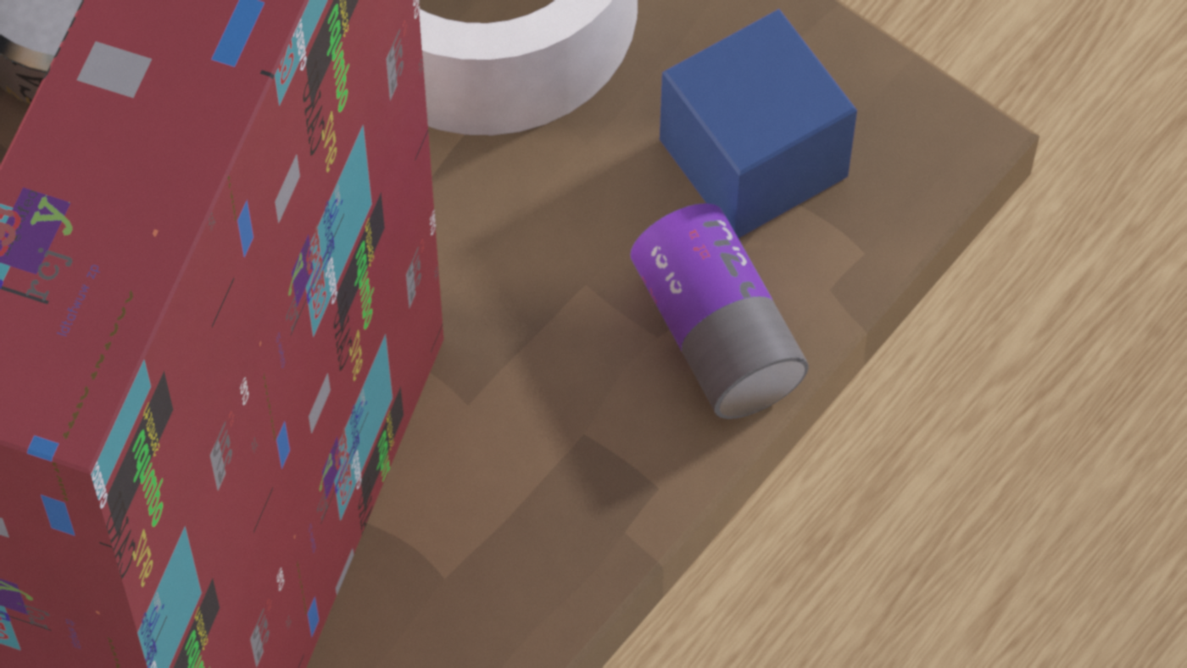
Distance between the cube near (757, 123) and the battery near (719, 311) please 63 mm
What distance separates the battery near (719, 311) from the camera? 1105 mm
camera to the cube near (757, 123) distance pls 1122 mm
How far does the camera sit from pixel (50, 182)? 821 mm
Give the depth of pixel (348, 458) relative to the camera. 1049 mm
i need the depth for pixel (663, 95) 1142 mm
